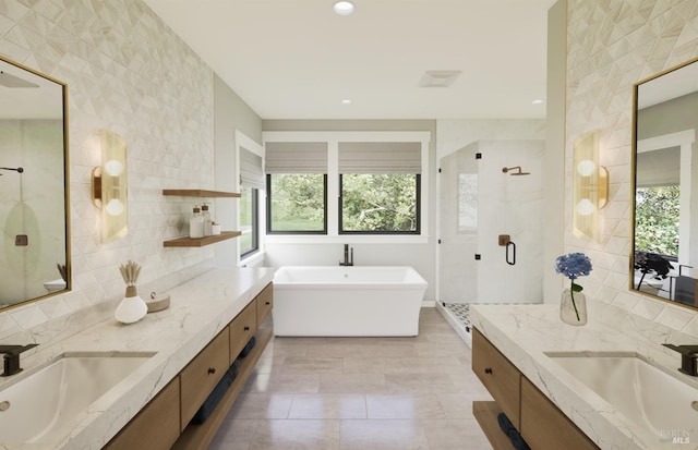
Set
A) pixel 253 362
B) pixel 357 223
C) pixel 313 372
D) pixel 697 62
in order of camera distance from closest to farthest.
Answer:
pixel 697 62 → pixel 253 362 → pixel 313 372 → pixel 357 223

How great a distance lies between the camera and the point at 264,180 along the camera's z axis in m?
4.66

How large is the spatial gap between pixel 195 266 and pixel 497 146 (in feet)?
12.4

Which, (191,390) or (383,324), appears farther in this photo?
(383,324)

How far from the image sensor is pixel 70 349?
4.24 ft

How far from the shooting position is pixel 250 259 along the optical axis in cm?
408

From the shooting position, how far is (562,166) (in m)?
1.94

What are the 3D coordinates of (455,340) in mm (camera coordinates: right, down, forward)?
(1097, 1193, 3609)

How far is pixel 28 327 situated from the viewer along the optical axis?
1.29 meters

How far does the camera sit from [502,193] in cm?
448

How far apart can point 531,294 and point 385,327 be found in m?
2.19

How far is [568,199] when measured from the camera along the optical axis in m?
1.88

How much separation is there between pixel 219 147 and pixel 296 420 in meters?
2.35

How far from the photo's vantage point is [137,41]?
1.97 metres

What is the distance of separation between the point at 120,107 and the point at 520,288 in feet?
15.0

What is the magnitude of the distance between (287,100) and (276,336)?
8.38 ft

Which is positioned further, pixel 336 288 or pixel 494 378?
pixel 336 288

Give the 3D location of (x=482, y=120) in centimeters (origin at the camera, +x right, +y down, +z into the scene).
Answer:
(178, -140, 467)

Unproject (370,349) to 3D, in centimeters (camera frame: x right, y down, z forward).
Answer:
(21, 120, 339)

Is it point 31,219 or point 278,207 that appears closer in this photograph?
point 31,219

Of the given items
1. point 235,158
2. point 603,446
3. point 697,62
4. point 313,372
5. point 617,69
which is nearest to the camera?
point 603,446

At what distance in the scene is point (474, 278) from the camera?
4.44 metres

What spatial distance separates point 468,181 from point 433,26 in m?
2.45
